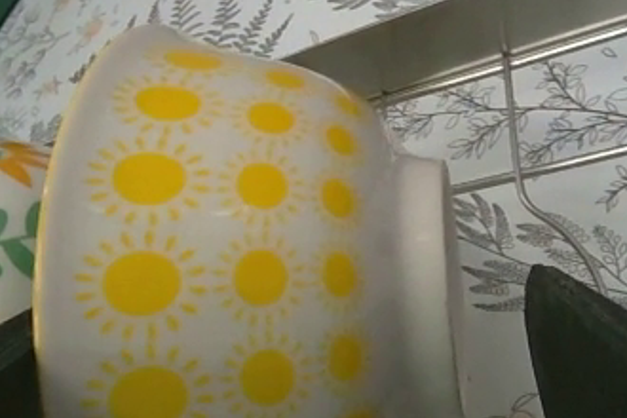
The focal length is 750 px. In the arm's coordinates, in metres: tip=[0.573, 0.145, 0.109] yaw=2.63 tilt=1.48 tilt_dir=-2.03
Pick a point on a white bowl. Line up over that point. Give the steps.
White bowl: pixel (247, 289)
Going straight down, the gripper lands at: (328, 279)
Gap right in the picture ≈ 0.009 m (measured parallel to the ground, though from here the point appears left of the landing spot)
Gap up in the picture ≈ -0.020 m
Picture right, in the arm's axes = (cos(yaw), sin(yaw)) = (cos(2.63), sin(2.63)) = (-0.872, 0.490)
Picture up, in the arm's axes = (-sin(yaw), cos(yaw)) = (-0.490, -0.872)
Move = gap right × picture right + gap up × picture up = 0.009 × (-0.872, 0.490) + (-0.020) × (-0.490, -0.872) = (0.002, 0.022) m
Goal = tip + move = (0.573, 0.145) + (0.002, 0.022) = (0.575, 0.167) m
Distance to move = √(0.002² + 0.022²) = 0.022 m
Lined up to begin with (within 0.02 m)? 0.022 ≥ 0.02, so no
